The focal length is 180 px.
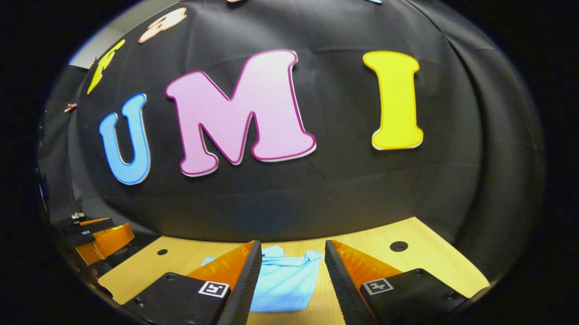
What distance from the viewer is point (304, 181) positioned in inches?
16.81

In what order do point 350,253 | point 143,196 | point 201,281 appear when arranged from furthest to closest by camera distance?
point 143,196
point 350,253
point 201,281

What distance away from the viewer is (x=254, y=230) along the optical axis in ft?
1.620

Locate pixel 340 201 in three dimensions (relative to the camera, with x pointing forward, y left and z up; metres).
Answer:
(0.447, -0.141, -0.121)

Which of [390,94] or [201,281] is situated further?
[390,94]

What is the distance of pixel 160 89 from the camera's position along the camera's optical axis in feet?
1.111

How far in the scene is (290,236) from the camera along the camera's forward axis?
0.499 meters

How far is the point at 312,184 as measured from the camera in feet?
1.411

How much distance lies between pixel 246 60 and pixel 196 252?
68.8 centimetres

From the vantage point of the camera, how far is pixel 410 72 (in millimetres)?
303

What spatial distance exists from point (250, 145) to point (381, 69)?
0.390 metres

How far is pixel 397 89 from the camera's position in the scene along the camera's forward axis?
329 millimetres

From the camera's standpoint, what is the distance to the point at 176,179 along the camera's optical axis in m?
0.423

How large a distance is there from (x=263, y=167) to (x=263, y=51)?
0.327 m

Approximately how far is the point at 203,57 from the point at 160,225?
2.266 feet

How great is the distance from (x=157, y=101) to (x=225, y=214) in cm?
43.6

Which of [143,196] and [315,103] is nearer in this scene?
[315,103]

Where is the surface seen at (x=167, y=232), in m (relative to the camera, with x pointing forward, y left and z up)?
(0.524, 0.507, -0.327)

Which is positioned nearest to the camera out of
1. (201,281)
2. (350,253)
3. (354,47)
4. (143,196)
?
(201,281)

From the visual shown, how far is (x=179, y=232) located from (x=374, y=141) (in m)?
0.750

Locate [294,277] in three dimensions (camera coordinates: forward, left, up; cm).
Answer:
(33.6, -1.3, -32.3)

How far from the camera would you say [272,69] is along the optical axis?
13.41 inches

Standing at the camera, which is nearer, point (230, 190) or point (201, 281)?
point (201, 281)
